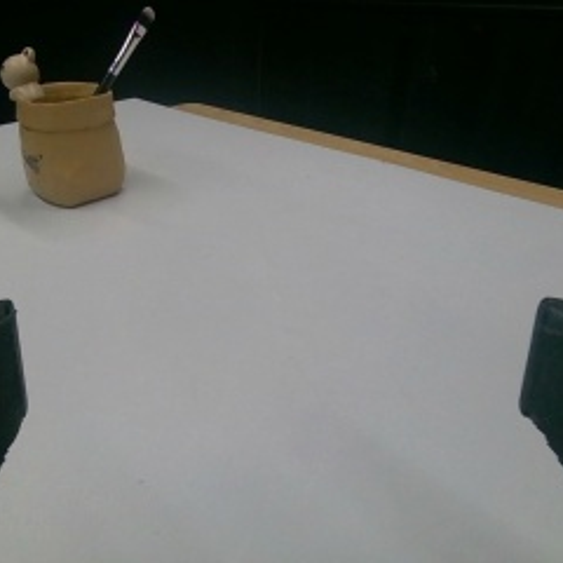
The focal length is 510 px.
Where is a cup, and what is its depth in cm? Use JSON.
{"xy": [69, 130], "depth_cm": 35.6}
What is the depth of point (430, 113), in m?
1.522
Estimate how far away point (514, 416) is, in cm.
20.0
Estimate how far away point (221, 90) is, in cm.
156.6
